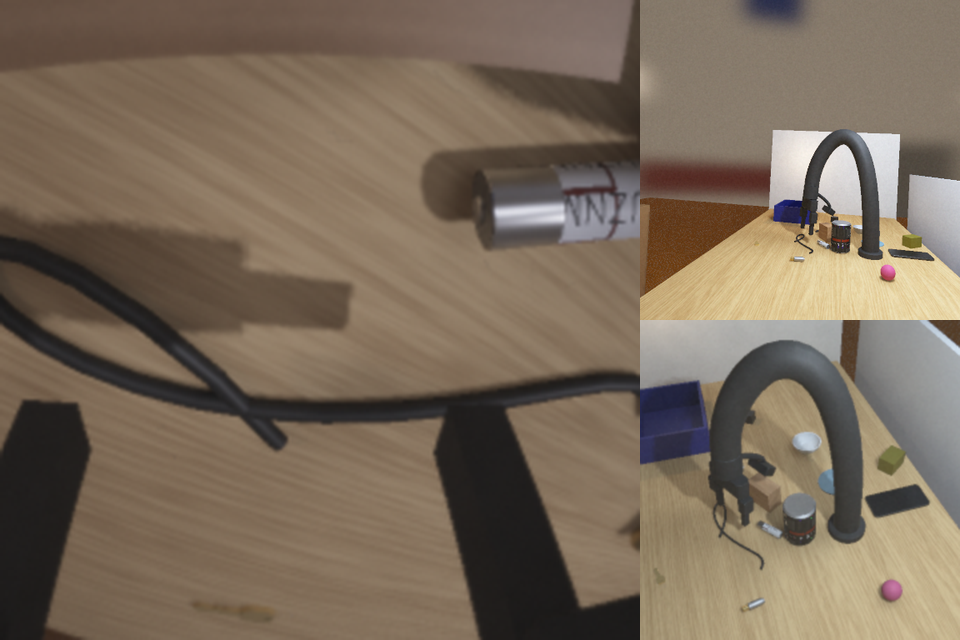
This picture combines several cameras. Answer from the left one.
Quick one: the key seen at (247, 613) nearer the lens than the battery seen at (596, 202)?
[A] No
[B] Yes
A
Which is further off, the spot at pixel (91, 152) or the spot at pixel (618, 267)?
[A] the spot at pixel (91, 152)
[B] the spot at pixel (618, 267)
B
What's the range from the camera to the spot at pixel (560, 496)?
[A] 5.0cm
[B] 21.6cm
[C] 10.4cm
B
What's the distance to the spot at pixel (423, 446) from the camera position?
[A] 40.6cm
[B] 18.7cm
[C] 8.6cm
B
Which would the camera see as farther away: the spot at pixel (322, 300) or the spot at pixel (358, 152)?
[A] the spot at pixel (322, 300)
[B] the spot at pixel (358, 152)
A
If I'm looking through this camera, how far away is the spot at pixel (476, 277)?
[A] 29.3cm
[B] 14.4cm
B
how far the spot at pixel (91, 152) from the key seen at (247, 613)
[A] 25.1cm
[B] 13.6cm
A
